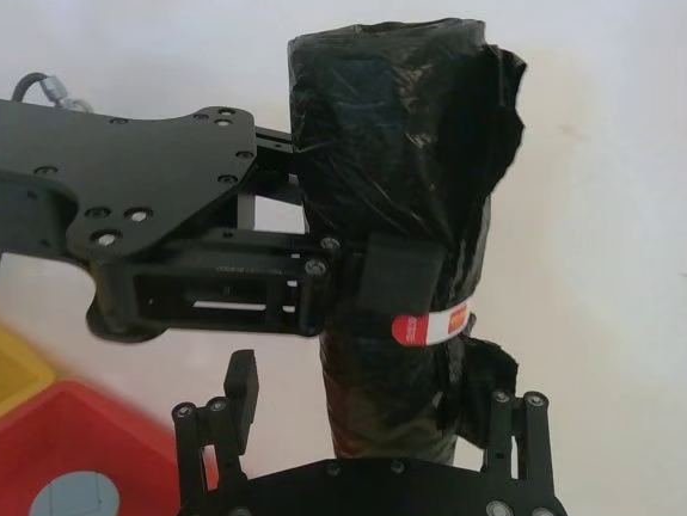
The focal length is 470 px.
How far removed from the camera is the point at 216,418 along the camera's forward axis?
14.1cm

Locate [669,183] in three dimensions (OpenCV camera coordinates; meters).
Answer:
(0.146, -0.034, 0.211)

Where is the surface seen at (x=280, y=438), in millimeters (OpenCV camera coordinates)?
(-47, 134, 347)

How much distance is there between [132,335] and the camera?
0.331ft

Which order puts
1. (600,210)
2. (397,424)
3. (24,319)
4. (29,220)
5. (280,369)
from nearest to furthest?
1. (29,220)
2. (397,424)
3. (600,210)
4. (280,369)
5. (24,319)

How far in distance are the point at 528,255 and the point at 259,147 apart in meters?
0.158

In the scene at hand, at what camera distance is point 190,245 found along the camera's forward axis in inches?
3.87

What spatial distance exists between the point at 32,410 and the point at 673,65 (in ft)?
1.459

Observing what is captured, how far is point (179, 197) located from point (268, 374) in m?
0.246

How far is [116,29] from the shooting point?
280mm

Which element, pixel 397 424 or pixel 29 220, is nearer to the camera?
pixel 29 220

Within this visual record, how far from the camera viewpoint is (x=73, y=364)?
0.389 m

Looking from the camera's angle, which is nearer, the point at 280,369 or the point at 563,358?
the point at 563,358

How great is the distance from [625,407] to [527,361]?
2.11 inches

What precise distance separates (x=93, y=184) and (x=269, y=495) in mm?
79

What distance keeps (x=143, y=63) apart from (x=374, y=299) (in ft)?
0.798

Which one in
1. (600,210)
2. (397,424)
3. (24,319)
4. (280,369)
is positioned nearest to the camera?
(397,424)

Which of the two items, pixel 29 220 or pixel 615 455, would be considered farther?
pixel 615 455

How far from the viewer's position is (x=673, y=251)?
21.7 cm

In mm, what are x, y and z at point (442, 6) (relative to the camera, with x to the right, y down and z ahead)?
(47, -119, 221)

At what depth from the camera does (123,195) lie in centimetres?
10.1

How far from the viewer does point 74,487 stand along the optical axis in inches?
11.38

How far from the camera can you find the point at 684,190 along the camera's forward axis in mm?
210
